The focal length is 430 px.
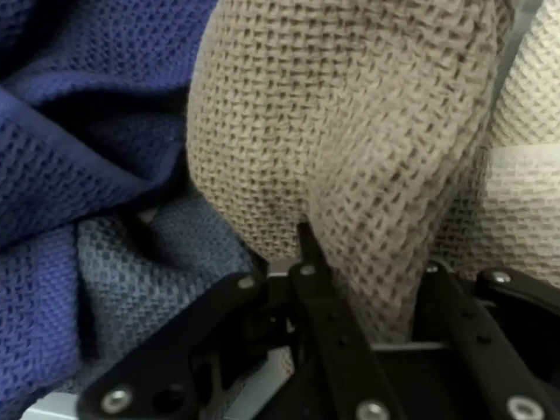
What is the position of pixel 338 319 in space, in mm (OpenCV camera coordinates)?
(13, 24, 94)

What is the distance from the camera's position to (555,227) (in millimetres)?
174

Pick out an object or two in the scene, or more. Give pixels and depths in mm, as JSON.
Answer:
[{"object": "brown towel", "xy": [350, 129], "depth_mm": 127}]

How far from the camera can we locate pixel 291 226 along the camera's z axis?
0.158 meters

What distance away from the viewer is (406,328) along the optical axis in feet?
0.408

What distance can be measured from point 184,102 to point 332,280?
0.378 ft

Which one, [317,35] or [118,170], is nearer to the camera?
[317,35]

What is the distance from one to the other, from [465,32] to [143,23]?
0.145m

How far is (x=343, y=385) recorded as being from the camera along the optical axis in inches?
2.98

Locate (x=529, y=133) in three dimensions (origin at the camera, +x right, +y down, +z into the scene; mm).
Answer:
(102, -32, 178)

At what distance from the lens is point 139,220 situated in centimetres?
21.4

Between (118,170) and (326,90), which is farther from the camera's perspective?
(118,170)

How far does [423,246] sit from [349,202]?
24 mm

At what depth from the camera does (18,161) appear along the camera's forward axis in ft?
0.471

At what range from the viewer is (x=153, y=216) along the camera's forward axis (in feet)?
0.723

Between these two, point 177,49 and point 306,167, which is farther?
point 177,49

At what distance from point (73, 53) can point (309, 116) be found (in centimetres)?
11.7

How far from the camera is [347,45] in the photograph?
0.126m
